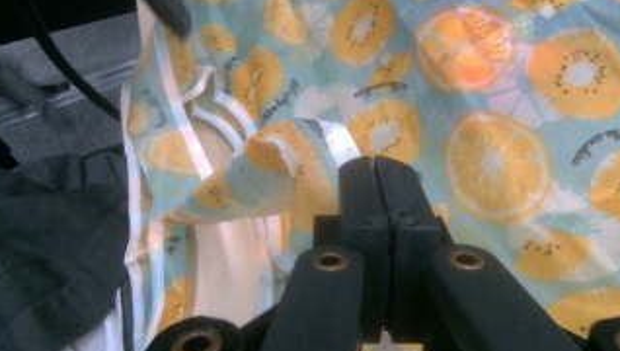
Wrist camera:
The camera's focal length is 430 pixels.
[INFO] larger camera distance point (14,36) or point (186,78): point (14,36)
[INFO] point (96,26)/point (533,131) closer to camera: point (533,131)
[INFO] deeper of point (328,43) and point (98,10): point (98,10)
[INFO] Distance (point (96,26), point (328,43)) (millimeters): 1460
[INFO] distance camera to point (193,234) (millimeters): 241
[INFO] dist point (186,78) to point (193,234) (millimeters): 107
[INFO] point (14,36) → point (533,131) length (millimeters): 1596
